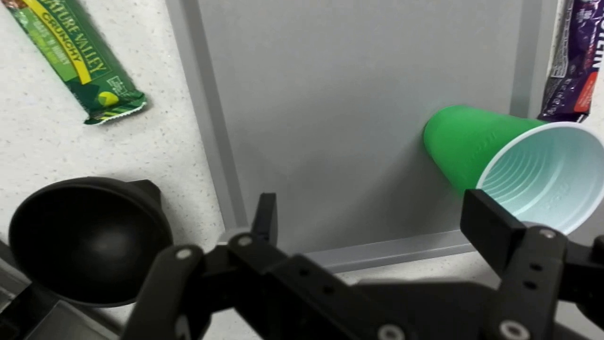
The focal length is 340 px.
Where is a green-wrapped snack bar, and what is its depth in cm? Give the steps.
Pixel: (71, 57)
Endpoints: (52, 68), (99, 35)
Size in the image = sqrt((99 - 52)^2 + (68 - 35)^2) = 57 px
Real size: about 4.2 cm
Distance = focal length * real size / size in the image = 340 * 4.2 / 57 = 25.1 cm
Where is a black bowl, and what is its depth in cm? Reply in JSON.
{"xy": [94, 245], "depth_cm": 32.9}
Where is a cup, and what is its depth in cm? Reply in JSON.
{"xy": [452, 137], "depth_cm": 27.3}
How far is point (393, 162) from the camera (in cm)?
33.8
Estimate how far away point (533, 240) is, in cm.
10.7
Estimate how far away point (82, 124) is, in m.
0.298
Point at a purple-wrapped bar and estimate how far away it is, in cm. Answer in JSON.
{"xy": [573, 62], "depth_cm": 29.7}
